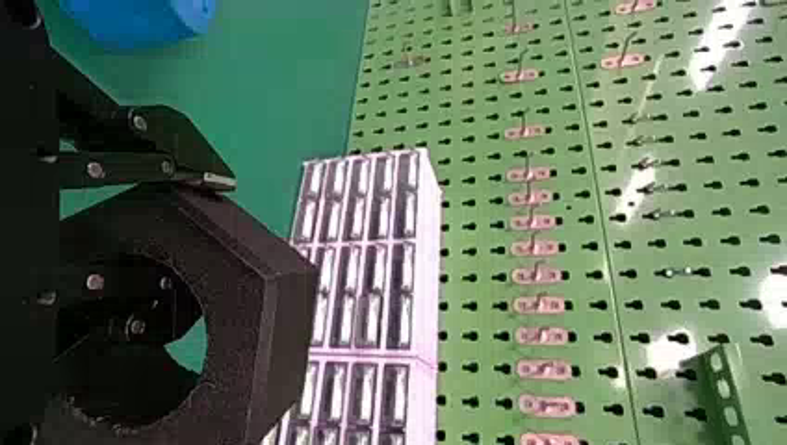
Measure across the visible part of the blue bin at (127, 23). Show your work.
True size: about 10.3 cm
Edges: (80, 25), (206, 25)
Size in pixels = 206 - 80 = 126 px
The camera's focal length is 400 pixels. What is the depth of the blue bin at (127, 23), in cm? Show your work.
Depth = focal length * true size / size in pixels = 400 * 10.3 / 126 = 32.7 cm
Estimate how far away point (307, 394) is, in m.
0.526
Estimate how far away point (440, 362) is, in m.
0.655
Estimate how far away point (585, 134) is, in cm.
75.3
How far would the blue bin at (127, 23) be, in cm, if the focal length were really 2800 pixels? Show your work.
Depth = focal length * true size / size in pixels = 2800 * 10.3 / 126 = 228.9 cm
